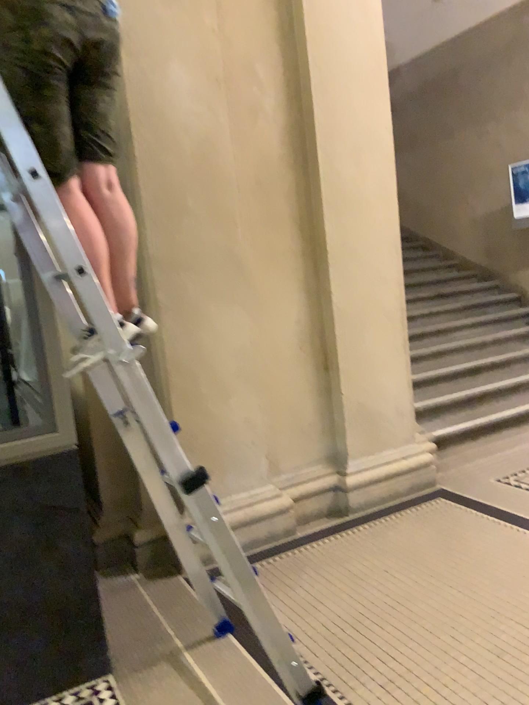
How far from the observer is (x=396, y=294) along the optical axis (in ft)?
12.4

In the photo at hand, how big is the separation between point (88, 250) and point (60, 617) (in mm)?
1431

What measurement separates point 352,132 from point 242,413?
180 cm

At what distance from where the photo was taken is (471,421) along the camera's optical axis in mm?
4793

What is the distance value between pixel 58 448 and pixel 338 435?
1.97 meters

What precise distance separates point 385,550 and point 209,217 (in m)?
1.98

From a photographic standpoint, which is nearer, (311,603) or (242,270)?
(311,603)

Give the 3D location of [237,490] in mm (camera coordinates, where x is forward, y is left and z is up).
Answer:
(3312, 162, -790)

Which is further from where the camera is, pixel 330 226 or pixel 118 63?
pixel 330 226

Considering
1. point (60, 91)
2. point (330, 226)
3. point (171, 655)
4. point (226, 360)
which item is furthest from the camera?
point (330, 226)

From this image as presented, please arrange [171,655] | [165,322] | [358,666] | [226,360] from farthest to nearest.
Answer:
[226,360] > [165,322] > [171,655] > [358,666]

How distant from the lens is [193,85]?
120 inches

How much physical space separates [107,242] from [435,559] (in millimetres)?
2197

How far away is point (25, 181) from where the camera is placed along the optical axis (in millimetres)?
1746

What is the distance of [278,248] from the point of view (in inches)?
136

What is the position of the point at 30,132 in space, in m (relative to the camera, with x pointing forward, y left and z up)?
(1.59, 0.64, 0.59)

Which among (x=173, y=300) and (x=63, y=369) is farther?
(x=173, y=300)

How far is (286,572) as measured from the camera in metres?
2.91

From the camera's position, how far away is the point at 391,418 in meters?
3.81

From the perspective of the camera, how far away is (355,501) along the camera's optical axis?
11.8 feet

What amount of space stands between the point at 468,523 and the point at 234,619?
4.83 feet

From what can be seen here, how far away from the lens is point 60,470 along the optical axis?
220 centimetres

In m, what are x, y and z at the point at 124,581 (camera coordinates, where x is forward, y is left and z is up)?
(3.01, 0.73, -1.19)
